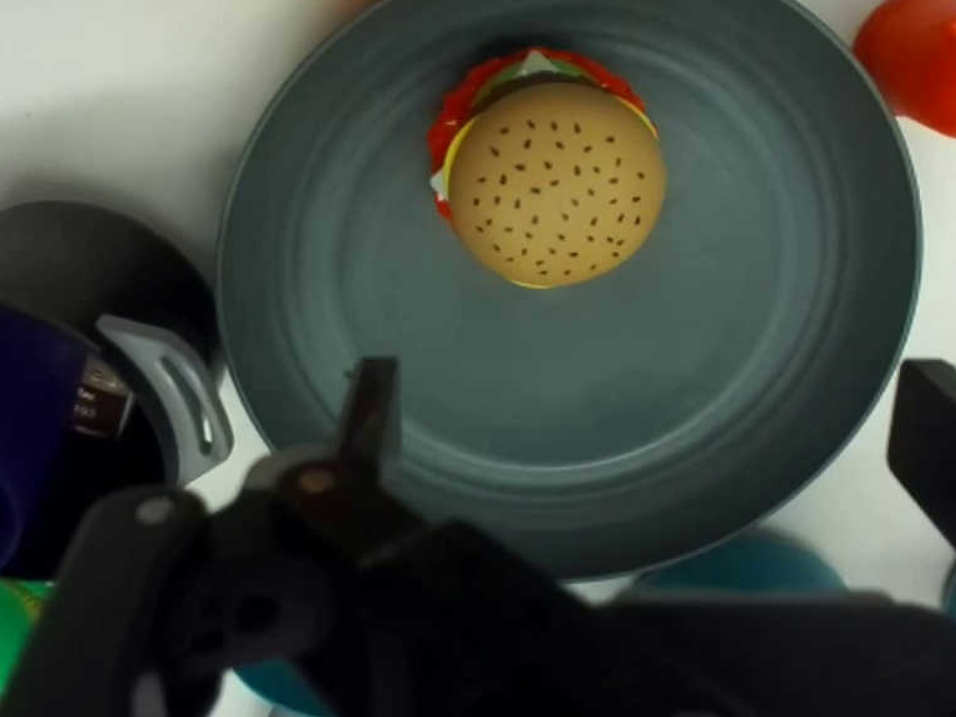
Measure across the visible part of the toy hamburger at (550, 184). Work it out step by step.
Actual size: about 7.9 cm
Edge pixels: (517, 53), (575, 282)
Apparent size = sqrt((575 - 517)^2 + (282 - 53)^2) = 236 px
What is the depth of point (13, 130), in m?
0.332
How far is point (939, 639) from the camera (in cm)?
9.0
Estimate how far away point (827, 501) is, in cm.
41.6
